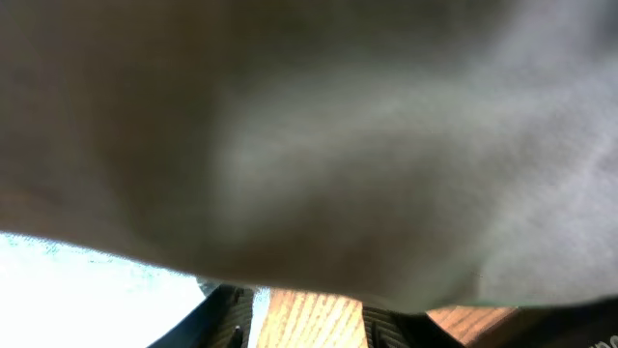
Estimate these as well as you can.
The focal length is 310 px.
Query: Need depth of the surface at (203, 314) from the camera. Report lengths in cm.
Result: 6.5 centimeters
